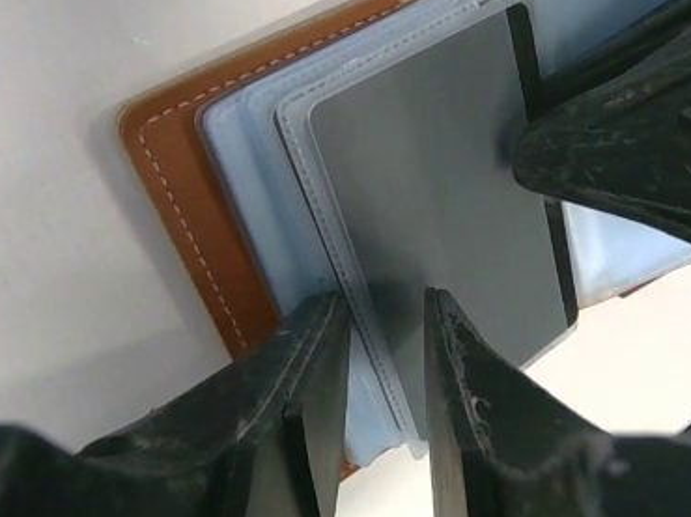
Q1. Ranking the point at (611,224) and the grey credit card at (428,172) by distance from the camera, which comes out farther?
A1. the point at (611,224)

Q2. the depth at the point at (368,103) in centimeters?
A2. 13.5cm

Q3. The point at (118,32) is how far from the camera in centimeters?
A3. 12.2cm

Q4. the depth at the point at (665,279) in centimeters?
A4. 22.4cm

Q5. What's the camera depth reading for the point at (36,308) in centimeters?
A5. 13.2cm

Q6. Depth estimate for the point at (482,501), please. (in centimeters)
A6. 4.5cm

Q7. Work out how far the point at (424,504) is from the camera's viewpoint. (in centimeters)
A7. 20.3cm

